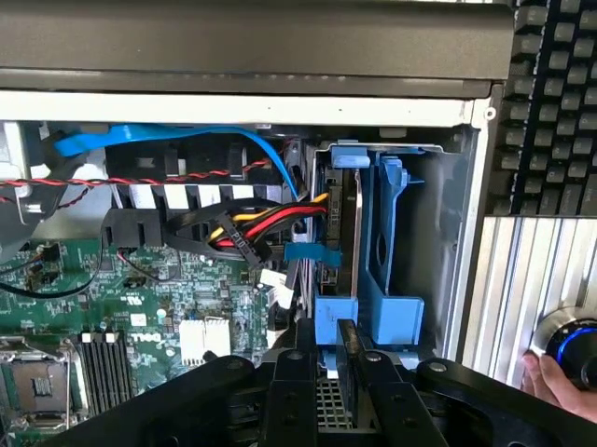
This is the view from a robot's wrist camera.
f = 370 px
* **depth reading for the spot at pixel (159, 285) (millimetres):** 327
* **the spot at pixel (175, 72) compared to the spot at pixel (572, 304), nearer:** spot at pixel (175, 72)
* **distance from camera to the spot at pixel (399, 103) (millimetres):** 147
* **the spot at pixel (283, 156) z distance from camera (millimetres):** 216
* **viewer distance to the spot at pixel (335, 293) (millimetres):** 189
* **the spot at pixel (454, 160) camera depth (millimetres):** 182
